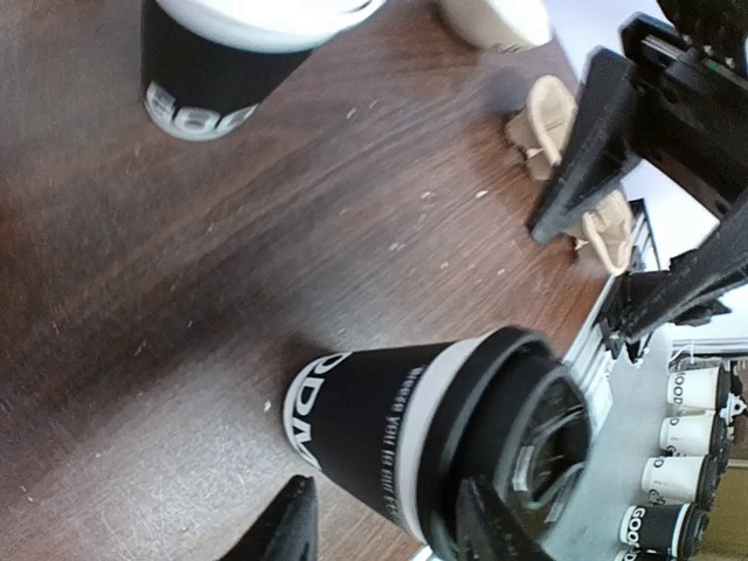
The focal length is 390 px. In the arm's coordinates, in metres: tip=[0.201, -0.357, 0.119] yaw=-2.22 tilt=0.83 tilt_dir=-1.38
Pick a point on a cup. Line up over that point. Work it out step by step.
Cup: pixel (216, 55)
Where the gripper would land: (256, 424)
Offset right in the picture ≈ -0.052 m
Offset up in the picture ≈ 0.129 m
Picture right, in the arm's axes = (cos(yaw), sin(yaw)) = (cos(-2.22), sin(-2.22)) = (-0.605, -0.797)
Picture up, in the arm's axes = (-sin(yaw), cos(yaw)) = (0.797, -0.605)
Move = offset right × picture right + offset up × picture up = -0.052 × (-0.605, -0.797) + 0.129 × (0.797, -0.605) = (0.134, -0.037) m
New position = tip + move = (0.201, -0.357) + (0.134, -0.037) = (0.335, -0.394) m
Length of the move = √(0.134² + (-0.037)²) = 0.139 m
Lined up already (within 0.02 m)? 0.139 ≥ 0.02, so no
